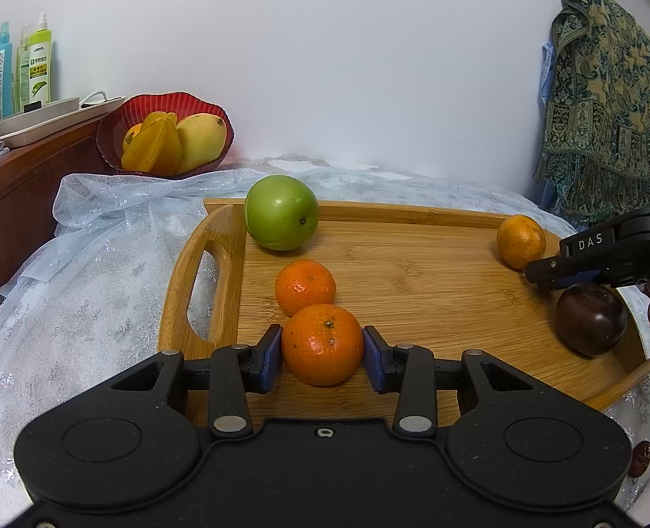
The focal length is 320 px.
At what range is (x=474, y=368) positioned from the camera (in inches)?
3.32

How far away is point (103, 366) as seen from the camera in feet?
0.490

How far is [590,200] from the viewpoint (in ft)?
1.812

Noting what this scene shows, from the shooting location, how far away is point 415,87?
0.545m

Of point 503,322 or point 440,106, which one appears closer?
point 503,322

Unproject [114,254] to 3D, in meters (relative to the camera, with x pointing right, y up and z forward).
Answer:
(-0.187, 0.007, 0.236)

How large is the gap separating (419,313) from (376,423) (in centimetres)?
15.7

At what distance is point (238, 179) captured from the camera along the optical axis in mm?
374

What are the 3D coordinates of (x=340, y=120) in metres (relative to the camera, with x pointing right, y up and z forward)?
(0.030, 0.281, 0.573)

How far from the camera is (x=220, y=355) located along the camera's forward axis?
98mm

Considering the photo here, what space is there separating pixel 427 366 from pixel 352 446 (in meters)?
0.043

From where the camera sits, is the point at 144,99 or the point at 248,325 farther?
the point at 144,99

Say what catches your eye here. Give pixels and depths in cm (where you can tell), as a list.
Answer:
- patterned fabric (601, 94)
- wooden tray (411, 285): 23.5 cm
- small orange tangerine (323, 344): 13.1 cm
- red bowl (114, 128): 37.4 cm
- dark purple round fruit (591, 319): 16.3 cm
- green apple (282, 211): 21.9 cm

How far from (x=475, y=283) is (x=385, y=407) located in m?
0.148

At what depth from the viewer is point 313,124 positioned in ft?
1.879

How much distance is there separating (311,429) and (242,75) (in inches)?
23.73

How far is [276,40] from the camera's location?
47.0 cm

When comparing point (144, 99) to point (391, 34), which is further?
point (391, 34)
